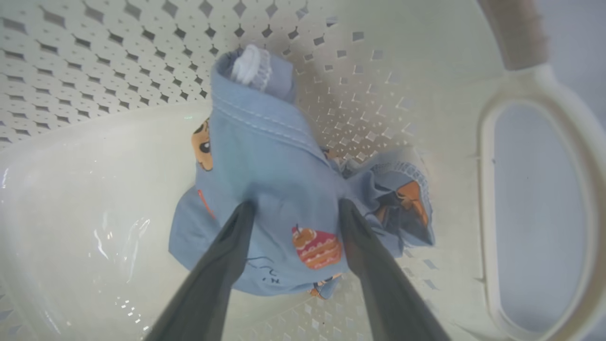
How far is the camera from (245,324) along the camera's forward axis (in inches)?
8.69

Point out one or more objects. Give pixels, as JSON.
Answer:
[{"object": "clothes", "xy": [270, 160]}]
